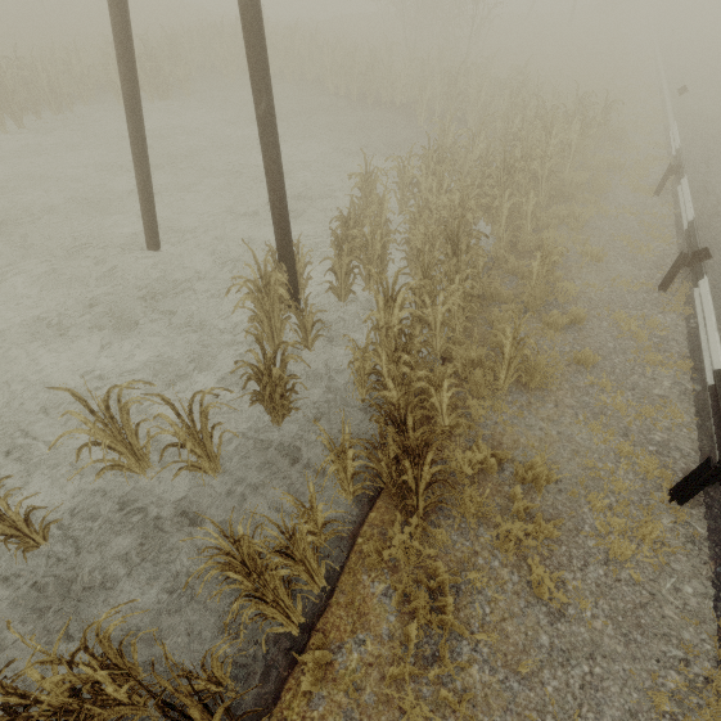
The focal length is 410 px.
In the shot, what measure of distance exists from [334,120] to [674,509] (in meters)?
16.3

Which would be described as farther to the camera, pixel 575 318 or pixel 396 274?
pixel 575 318

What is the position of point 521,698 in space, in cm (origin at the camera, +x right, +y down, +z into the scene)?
(150, 313, 375)

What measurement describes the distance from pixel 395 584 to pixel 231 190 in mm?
10898

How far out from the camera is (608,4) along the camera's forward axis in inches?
1376

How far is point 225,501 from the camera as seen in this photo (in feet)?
17.6

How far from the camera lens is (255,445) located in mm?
5948

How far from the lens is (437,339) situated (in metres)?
6.80

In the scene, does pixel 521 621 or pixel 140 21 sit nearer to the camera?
pixel 521 621

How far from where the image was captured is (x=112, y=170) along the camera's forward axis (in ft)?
40.5

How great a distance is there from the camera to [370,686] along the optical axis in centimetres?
383

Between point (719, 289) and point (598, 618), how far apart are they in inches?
288

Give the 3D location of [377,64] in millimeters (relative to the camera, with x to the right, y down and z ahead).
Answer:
(740, -12395, 17232)

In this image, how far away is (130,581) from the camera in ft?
15.5

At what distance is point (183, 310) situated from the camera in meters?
8.05

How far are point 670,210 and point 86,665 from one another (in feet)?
46.8

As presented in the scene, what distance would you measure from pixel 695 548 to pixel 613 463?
4.03 feet

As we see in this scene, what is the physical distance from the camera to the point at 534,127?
437 inches

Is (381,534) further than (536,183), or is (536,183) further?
(536,183)

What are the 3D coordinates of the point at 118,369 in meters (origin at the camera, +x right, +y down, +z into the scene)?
(-3.98, 0.15, 6.97)

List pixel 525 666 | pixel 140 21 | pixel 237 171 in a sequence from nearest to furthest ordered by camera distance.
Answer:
pixel 525 666
pixel 237 171
pixel 140 21

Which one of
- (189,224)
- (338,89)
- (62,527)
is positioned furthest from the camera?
(338,89)

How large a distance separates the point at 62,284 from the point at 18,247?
208 cm
